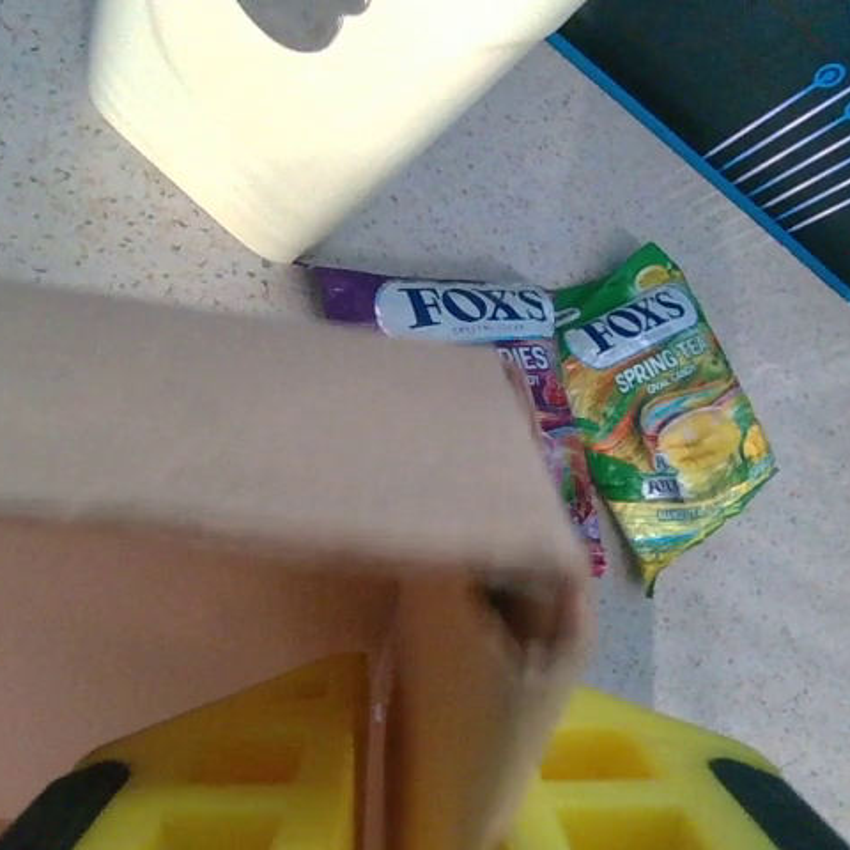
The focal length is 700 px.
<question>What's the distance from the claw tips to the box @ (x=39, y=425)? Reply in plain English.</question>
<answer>Measured from the fingertips, the box is 0.06 m away.</answer>
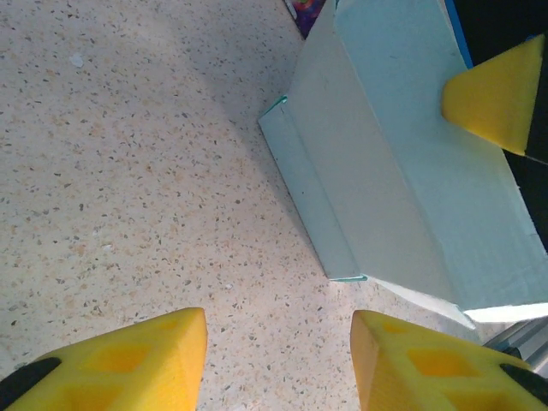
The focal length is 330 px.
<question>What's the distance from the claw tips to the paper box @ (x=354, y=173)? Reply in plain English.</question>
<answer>Measured from the fingertips, the paper box @ (x=354, y=173) is 0.12 m away.</answer>
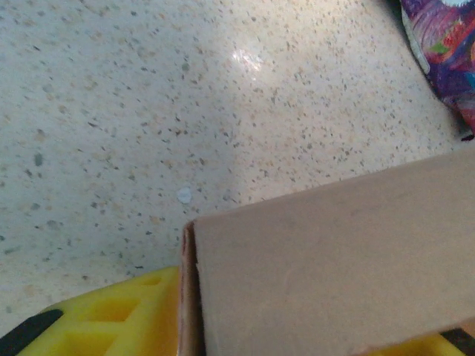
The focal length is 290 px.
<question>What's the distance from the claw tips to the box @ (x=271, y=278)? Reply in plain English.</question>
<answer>Measured from the fingertips, the box is 0.03 m away.</answer>
